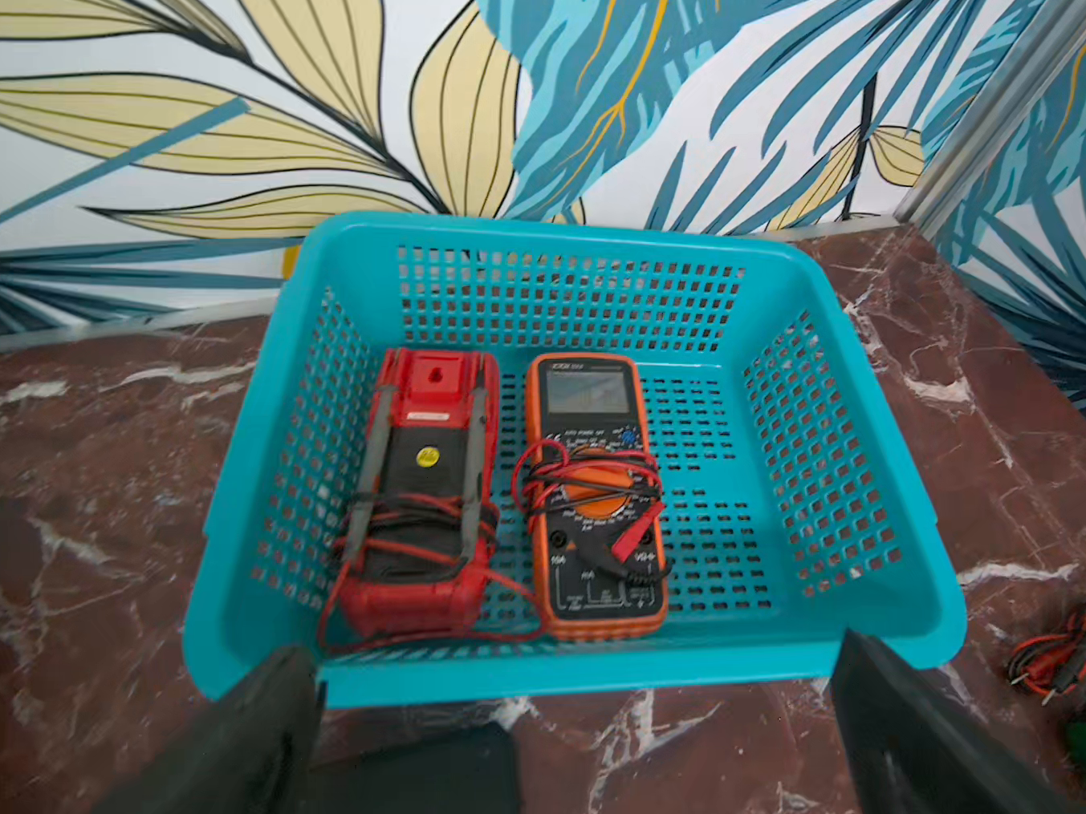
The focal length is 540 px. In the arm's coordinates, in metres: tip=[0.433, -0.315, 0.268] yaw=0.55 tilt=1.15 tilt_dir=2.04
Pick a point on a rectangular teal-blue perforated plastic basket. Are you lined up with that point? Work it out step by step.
Rectangular teal-blue perforated plastic basket: pixel (563, 681)
Spot straight below the gripper: (495, 758)
Offset right in the picture ≈ 0.021 m
Offset up in the picture ≈ 0.020 m
Picture right, in the arm's axes = (cos(yaw), sin(yaw)) = (cos(0.55), sin(0.55)) = (0.853, 0.523)
Picture up, in the arm's axes = (-sin(yaw), cos(yaw)) = (-0.523, 0.853)
Move = offset right · picture right + offset up · picture up = 0.021 · (0.853, 0.523) + 0.020 · (-0.523, 0.853) = (0.007, 0.028) m
New position = tip + move = (0.433, -0.315) + (0.007, 0.028) = (0.440, -0.287) m
Distance to move = √(0.007² + 0.028²) = 0.029 m
Lined up (within 0.02 m)? 0.029 ≥ 0.02, so no
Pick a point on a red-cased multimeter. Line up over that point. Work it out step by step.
Red-cased multimeter: pixel (425, 492)
Spot straight below the gripper: (495, 758)
Offset right in the picture ≈ -0.052 m
Offset up in the picture ≈ 0.113 m
Picture right, in the arm's axes = (cos(yaw), sin(yaw)) = (cos(0.55), sin(0.55)) = (0.853, 0.523)
Picture up, in the arm's axes = (-sin(yaw), cos(yaw)) = (-0.523, 0.853)
Move = offset right · picture right + offset up · picture up = -0.052 · (0.853, 0.523) + 0.113 · (-0.523, 0.853) = (-0.103, 0.069) m
New position = tip + move = (0.433, -0.315) + (-0.103, 0.069) = (0.330, -0.246) m
Distance to move = √((-0.103)² + 0.069²) = 0.124 m
Lined up to begin with (within 0.02 m)? 0.124 ≥ 0.02, so no
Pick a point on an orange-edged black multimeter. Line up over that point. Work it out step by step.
Orange-edged black multimeter: pixel (595, 492)
Spot straight below the gripper: (495, 758)
Offset right in the picture ≈ 0.047 m
Offset up in the picture ≈ 0.123 m
Picture right, in the arm's axes = (cos(yaw), sin(yaw)) = (cos(0.55), sin(0.55)) = (0.853, 0.523)
Picture up, in the arm's axes = (-sin(yaw), cos(yaw)) = (-0.523, 0.853)
Move = offset right · picture right + offset up · picture up = 0.047 · (0.853, 0.523) + 0.123 · (-0.523, 0.853) = (-0.024, 0.130) m
New position = tip + move = (0.433, -0.315) + (-0.024, 0.130) = (0.409, -0.185) m
Distance to move = √((-0.024)² + 0.130²) = 0.132 m
Lined up to begin with (within 0.02 m)? 0.132 ≥ 0.02, so no
